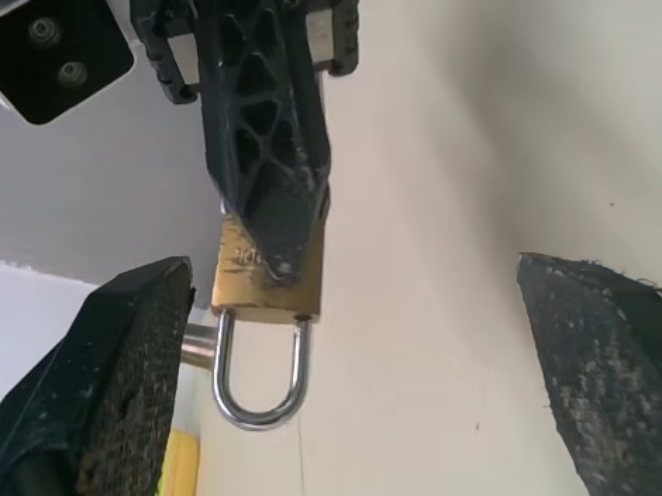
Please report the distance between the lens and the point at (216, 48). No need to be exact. Approximately 5 inches.
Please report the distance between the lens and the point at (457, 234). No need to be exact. Approximately 11 inches.
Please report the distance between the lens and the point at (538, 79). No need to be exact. Approximately 9 inches.
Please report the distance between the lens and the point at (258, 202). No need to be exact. Approximately 4 inches.
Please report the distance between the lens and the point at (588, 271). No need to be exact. Approximately 3 inches.
